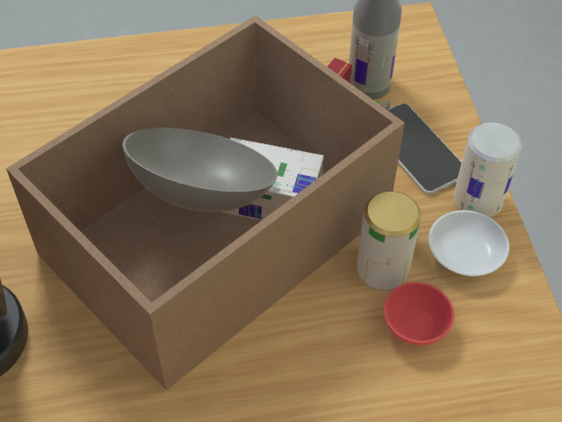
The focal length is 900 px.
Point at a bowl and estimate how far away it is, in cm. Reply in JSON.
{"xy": [419, 313], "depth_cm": 109.0}
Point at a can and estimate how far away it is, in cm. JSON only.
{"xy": [487, 168], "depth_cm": 109.8}
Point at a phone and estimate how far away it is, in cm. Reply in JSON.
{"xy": [425, 154], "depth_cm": 123.9}
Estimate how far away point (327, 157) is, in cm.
121.4
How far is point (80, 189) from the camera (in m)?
1.111
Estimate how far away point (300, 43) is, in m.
1.385
